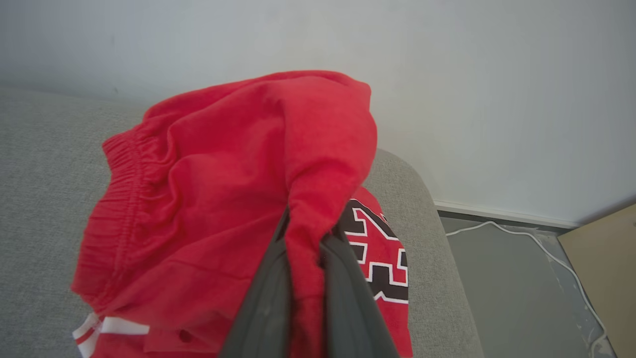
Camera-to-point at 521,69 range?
0.438 meters
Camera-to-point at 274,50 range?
0.406 meters
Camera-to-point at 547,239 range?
0.871 meters
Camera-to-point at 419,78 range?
0.454 meters
